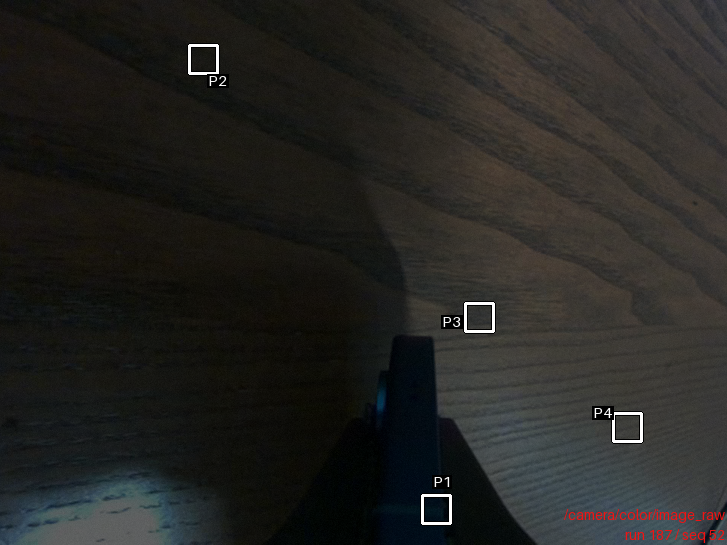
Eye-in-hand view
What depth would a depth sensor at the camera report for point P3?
~116 millimeters
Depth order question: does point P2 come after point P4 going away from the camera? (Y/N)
N
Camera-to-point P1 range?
~61 millimeters
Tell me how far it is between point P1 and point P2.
~67 millimeters
